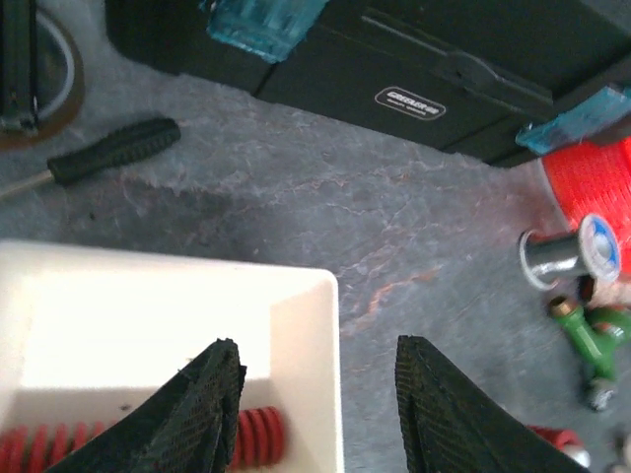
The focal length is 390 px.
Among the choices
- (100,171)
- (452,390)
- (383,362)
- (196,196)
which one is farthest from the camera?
(383,362)

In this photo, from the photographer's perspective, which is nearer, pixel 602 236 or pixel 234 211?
pixel 234 211

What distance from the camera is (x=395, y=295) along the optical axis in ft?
1.02

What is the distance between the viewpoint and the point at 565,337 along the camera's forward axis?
15.91 inches

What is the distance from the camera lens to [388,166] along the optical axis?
34.4 cm

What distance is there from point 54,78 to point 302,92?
15.5 cm

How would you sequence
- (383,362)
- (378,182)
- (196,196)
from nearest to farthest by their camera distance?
(196,196), (383,362), (378,182)

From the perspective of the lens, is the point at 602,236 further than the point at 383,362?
Yes

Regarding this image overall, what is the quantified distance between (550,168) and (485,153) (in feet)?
0.41

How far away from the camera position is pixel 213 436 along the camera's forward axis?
78 mm

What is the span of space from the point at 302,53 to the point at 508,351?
312 millimetres

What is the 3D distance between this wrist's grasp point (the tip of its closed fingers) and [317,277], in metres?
0.10

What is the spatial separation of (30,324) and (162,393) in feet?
0.55

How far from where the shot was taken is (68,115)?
22.2 cm

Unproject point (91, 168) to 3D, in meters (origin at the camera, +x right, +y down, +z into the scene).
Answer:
(-0.130, -0.041, 0.215)

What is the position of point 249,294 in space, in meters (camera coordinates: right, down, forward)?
(-0.044, 0.032, 0.234)

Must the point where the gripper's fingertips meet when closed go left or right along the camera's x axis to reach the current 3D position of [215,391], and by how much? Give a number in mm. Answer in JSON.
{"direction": "left", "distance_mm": 21}

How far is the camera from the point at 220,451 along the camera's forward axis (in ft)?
0.27

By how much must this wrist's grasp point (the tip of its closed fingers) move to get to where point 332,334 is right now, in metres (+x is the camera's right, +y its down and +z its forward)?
(0.005, 0.013, 0.097)

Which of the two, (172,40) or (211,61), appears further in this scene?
(211,61)

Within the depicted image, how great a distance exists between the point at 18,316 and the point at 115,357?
0.05 meters

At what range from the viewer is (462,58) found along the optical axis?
0.23 metres

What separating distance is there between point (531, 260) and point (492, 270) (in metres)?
0.06

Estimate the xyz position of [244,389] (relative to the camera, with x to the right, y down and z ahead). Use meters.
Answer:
(-0.047, 0.091, 0.234)

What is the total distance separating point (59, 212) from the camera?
21.2cm

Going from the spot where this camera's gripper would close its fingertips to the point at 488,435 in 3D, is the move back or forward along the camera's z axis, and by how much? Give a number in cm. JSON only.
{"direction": "back", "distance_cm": 4.1}

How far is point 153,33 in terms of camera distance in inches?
8.92
